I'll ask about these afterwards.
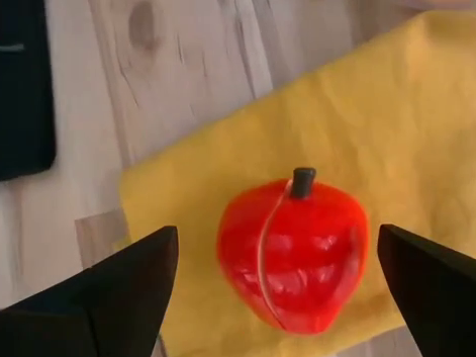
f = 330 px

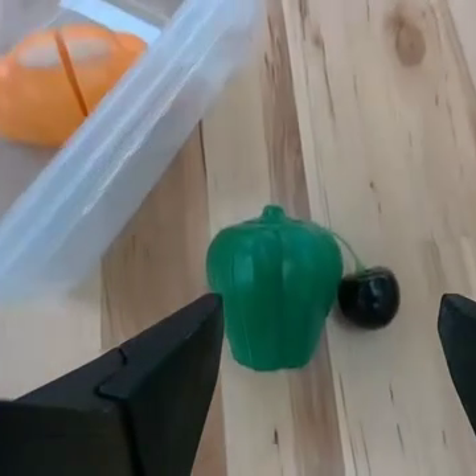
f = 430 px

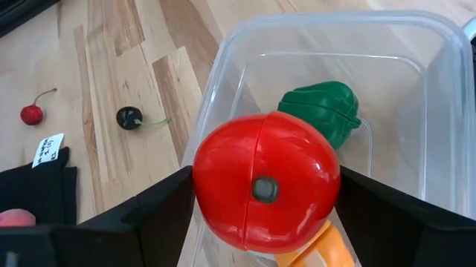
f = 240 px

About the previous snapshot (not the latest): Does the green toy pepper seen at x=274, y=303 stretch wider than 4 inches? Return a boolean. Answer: False
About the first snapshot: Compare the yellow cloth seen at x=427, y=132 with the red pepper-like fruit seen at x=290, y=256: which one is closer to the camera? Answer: The red pepper-like fruit.
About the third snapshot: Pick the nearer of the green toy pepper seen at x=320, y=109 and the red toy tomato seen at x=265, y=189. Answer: The red toy tomato.
